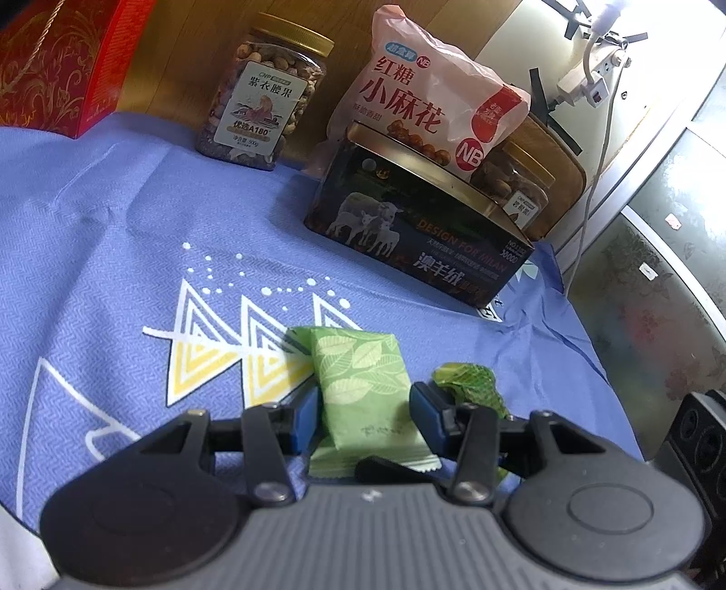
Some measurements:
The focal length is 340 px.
range to point <532, 343> - 341 millimetres
range to point <282, 139> - 306 millimetres
range to point <226, 562> - 39 millimetres
range to point <98, 248> - 135 millimetres
range to point <152, 128> - 252 millimetres
range to point <315, 322> - 199 millimetres
point <566, 76> z distance from camera - 369 millimetres
Euclidean distance point <226, 562> to point <315, 322> - 164 millimetres
